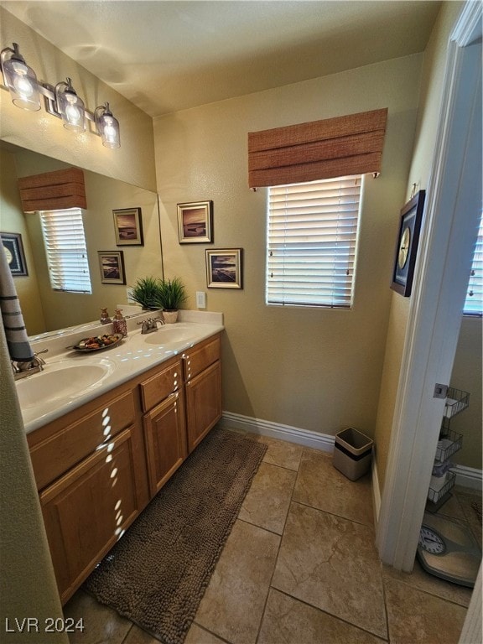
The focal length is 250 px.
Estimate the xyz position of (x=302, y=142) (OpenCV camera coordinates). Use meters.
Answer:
(0.37, -1.11, 1.57)

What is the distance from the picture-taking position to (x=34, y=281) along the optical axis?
134cm

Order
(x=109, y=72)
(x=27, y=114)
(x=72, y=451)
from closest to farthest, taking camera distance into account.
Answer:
(x=72, y=451) → (x=27, y=114) → (x=109, y=72)

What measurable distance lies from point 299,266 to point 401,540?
1561mm

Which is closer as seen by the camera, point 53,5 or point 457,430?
point 53,5

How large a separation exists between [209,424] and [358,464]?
108 centimetres

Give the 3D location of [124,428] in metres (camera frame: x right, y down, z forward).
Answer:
(-0.55, 0.50, 1.20)

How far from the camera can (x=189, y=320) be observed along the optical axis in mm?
2176

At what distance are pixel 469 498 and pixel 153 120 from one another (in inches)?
134

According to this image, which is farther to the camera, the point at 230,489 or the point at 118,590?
the point at 230,489

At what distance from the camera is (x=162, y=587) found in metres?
1.12

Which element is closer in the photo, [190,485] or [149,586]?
[149,586]

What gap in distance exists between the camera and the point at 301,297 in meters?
1.82

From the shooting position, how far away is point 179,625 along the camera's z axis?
1.01 m

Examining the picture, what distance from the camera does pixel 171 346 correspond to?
5.07ft

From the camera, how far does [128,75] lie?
1.50 meters

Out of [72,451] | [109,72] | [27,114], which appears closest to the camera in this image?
[72,451]

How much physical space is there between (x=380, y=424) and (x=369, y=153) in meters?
1.64

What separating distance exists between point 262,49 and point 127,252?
1414 millimetres

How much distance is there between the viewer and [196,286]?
210cm

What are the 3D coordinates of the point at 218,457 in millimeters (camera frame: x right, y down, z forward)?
(-171, 1004, 1885)

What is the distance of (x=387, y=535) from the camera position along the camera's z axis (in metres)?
1.20

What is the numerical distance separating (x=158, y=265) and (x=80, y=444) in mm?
1472
